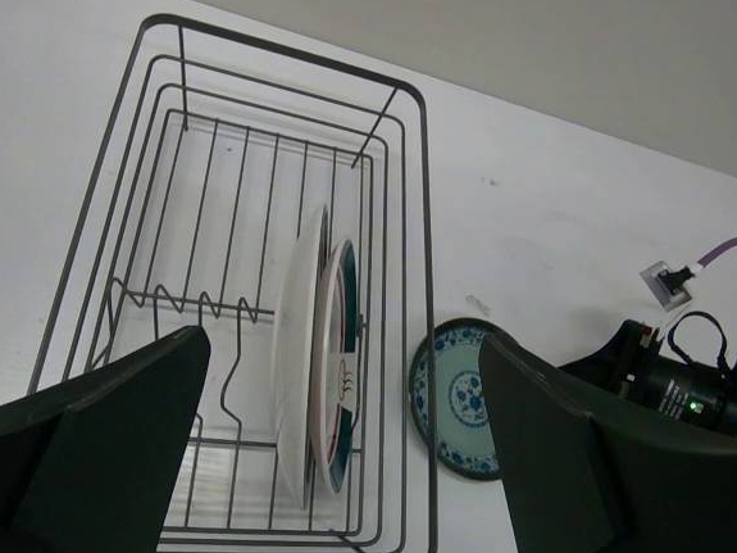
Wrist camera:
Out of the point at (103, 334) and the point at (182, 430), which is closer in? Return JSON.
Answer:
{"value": "point at (182, 430)"}
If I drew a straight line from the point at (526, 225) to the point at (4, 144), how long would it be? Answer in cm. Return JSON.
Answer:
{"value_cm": 53.8}
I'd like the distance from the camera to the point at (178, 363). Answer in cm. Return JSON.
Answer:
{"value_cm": 12.9}
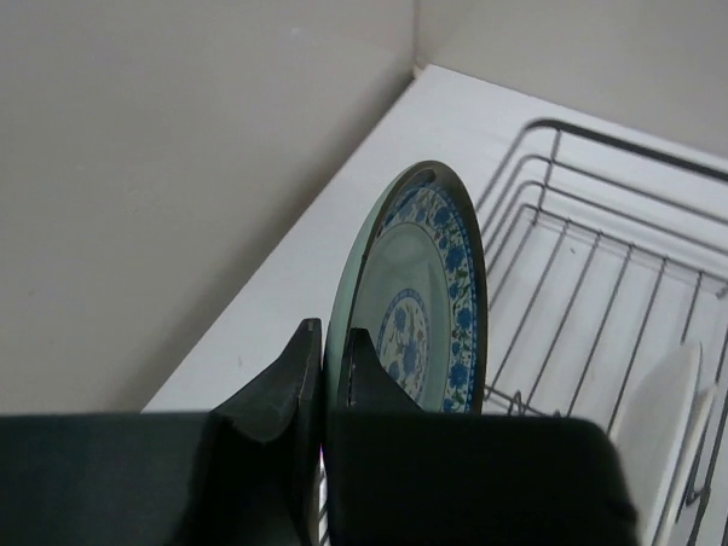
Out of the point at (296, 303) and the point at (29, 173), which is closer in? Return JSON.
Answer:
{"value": "point at (29, 173)"}
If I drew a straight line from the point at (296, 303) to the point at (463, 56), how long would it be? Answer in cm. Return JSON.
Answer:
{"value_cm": 37.3}
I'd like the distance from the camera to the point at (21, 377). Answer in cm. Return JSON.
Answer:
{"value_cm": 31.9}
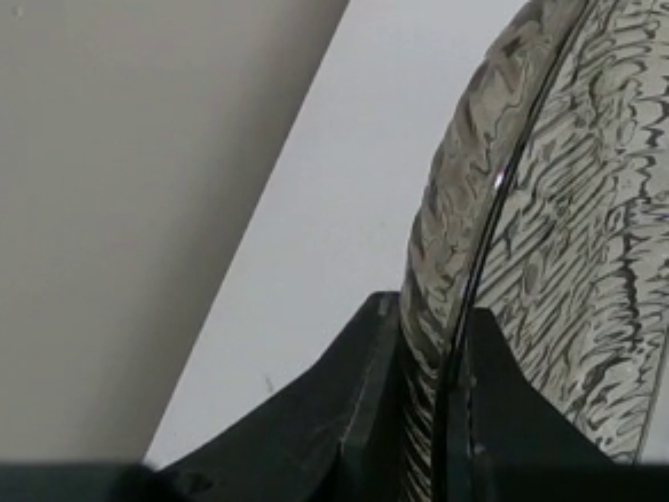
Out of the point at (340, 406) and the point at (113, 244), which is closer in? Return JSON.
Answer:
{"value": "point at (340, 406)"}
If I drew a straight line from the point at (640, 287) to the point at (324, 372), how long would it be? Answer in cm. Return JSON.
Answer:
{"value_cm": 9.8}
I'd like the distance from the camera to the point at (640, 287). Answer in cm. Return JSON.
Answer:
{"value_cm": 18.4}
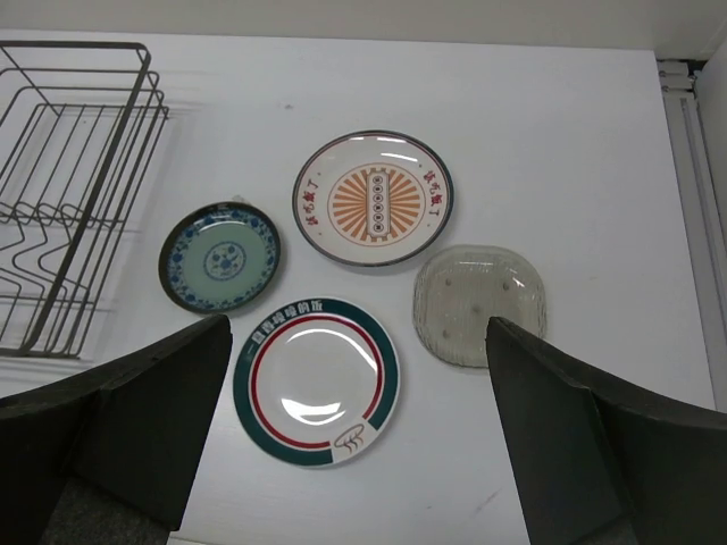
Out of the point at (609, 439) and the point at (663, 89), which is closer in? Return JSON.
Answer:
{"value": "point at (609, 439)"}
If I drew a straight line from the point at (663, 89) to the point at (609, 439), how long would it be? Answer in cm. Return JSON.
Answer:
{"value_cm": 73.6}
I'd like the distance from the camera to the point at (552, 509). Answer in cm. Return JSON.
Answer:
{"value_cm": 9.4}
